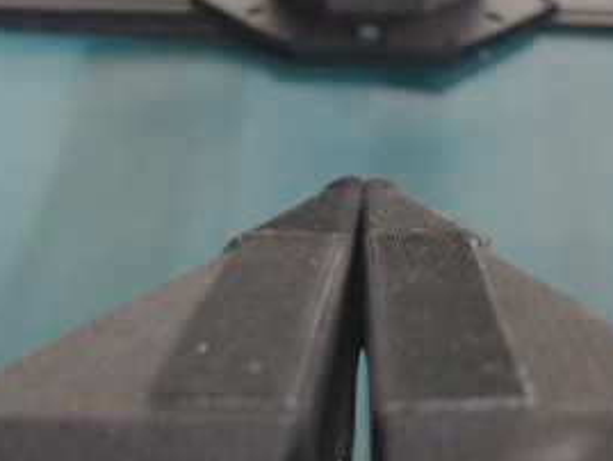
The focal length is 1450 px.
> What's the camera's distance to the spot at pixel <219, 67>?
The spot at pixel <219, 67> sits about 78.8 centimetres away.
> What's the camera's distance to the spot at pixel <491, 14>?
The spot at pixel <491, 14> sits about 78.8 centimetres away.
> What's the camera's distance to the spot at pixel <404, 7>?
The spot at pixel <404, 7> sits about 76.6 centimetres away.
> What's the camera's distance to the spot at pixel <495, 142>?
The spot at pixel <495, 142> sits about 71.8 centimetres away.
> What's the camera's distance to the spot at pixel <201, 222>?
The spot at pixel <201, 222> sits about 66.5 centimetres away.
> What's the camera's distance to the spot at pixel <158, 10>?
The spot at pixel <158, 10> sits about 81.6 centimetres away.
